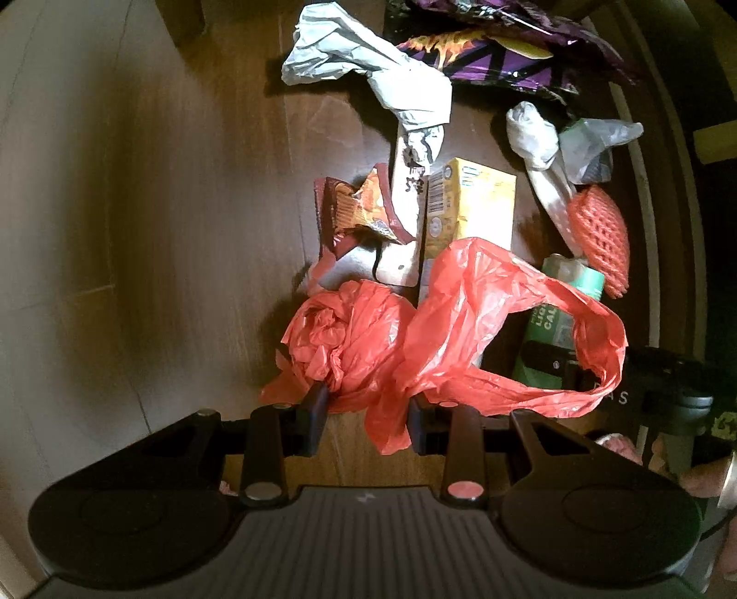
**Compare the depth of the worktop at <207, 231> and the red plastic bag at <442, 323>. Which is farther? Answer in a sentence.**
Of the worktop at <207, 231> and the red plastic bag at <442, 323>, the one with the larger depth is the worktop.

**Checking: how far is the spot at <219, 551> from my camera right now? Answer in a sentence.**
The spot at <219, 551> sits 4.1 cm from the camera.

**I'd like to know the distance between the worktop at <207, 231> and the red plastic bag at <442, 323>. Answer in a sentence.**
The red plastic bag at <442, 323> lies at a distance from the worktop at <207, 231> of about 17.4 cm.

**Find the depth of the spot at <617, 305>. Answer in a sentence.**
In camera coordinates, the spot at <617, 305> has a depth of 28.2 cm.

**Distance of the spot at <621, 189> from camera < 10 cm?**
No

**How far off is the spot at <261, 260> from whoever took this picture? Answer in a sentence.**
Relative to the camera, the spot at <261, 260> sits at a depth of 22.6 cm.

